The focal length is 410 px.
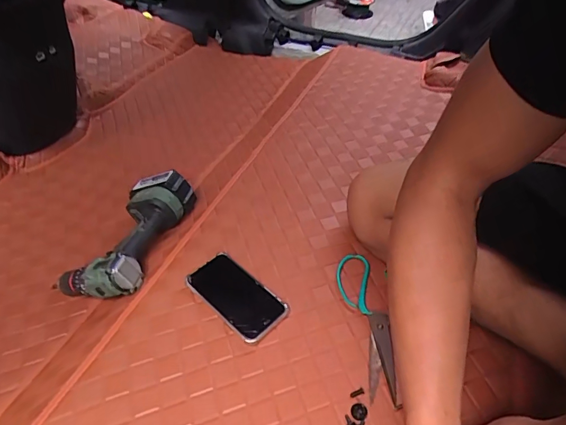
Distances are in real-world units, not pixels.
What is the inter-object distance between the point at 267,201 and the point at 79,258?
0.355 m

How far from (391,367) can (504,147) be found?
0.323m

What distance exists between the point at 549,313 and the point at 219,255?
0.439 meters

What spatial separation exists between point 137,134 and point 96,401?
0.638 m

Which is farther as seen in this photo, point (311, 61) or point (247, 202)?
point (311, 61)

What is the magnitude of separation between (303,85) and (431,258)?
85.7 cm

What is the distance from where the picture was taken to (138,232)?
0.684 meters

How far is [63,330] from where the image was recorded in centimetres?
65.2

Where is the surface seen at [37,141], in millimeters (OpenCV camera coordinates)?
(-577, -168, 977)

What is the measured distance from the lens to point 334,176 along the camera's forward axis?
30.08 inches

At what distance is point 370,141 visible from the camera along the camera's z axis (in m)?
0.845

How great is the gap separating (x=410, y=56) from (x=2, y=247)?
3.409 feet

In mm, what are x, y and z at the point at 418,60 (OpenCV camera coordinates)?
(364, -408, 1084)

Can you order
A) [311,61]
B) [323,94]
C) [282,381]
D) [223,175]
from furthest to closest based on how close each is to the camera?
[311,61] > [323,94] > [223,175] > [282,381]

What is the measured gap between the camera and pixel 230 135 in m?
1.037

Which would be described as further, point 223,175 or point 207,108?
point 207,108

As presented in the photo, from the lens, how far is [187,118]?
1.031 m

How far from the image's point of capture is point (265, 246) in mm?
658

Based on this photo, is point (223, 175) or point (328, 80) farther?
point (328, 80)

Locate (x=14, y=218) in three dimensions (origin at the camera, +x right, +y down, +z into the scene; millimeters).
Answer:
(-520, 11, 805)

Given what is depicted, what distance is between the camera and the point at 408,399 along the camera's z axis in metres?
0.338

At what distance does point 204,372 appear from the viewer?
0.520m

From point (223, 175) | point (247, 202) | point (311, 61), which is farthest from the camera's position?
point (311, 61)
